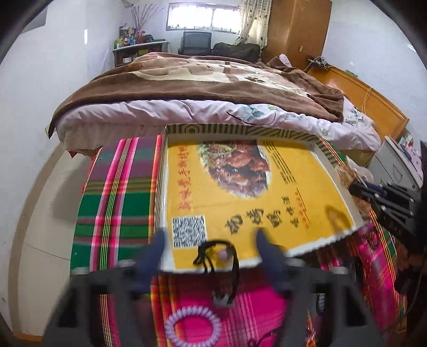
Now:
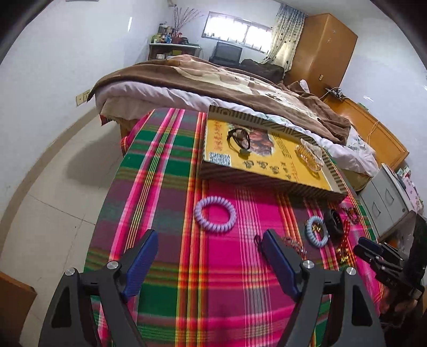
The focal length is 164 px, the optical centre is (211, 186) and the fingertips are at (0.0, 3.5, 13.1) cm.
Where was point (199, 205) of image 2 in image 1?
[169, 324]
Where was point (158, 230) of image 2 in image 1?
out of view
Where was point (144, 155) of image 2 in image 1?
[90, 246]
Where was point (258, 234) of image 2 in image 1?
[253, 338]
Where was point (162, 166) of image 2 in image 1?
[113, 262]
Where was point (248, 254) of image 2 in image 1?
out of view
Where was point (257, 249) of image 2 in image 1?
out of view
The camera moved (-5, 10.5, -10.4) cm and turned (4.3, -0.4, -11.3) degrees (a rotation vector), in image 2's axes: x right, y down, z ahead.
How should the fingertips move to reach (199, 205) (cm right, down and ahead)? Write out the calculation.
Match in image 1: (169, 324)
Lens distortion: too large to triangulate
Depth by eye ≈ 20.5 cm
Right of the camera = (x − centre x) × depth / focal length = (199 − 211) × 20.5 / 164 = -1.5 cm
Down from the camera = (y − centre y) × depth / focal length = (205 − 186) × 20.5 / 164 = 2.4 cm
Offset = (right, down, depth) − fingertips = (-1.5, 2.4, 20.5) − (0.0, 3.5, 13.1) = (-1.5, -1.1, 7.4) cm
Between the fingers? no
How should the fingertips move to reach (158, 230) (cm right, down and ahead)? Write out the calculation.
Match in image 1: out of view, so can't triangulate
Depth by eye ≈ 17.7 cm
Right of the camera ≈ -6.0 cm
Down from the camera ≈ 5.0 cm
Offset = (right, down, depth) − fingertips = (-6.0, 5.0, 17.7) − (0.0, 3.5, 13.1) = (-6.0, 1.5, 4.6) cm
Between the fingers? no
